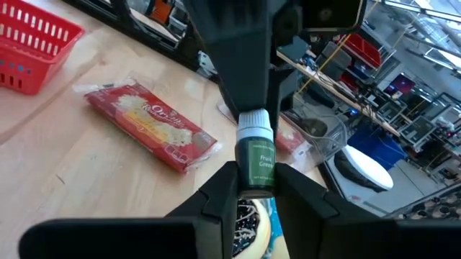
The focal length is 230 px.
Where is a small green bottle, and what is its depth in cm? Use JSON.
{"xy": [255, 148], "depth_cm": 10.0}
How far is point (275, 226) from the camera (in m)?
0.221
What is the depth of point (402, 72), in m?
4.419
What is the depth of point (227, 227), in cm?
6.9
